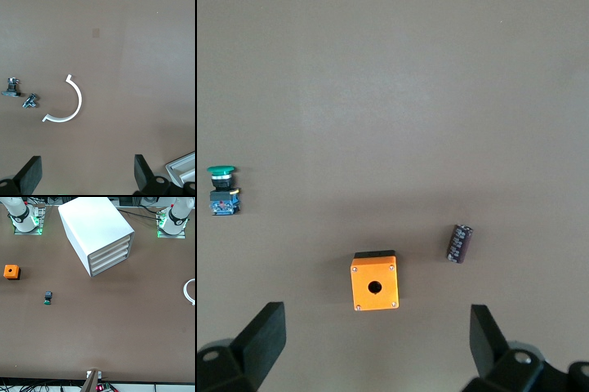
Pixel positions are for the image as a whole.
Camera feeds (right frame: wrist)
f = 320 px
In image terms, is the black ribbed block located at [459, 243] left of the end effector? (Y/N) N.
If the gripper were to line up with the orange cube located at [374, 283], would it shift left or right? Left.
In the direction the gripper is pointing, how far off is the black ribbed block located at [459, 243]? 369 mm.
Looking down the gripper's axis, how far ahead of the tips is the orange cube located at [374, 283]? 348 mm.
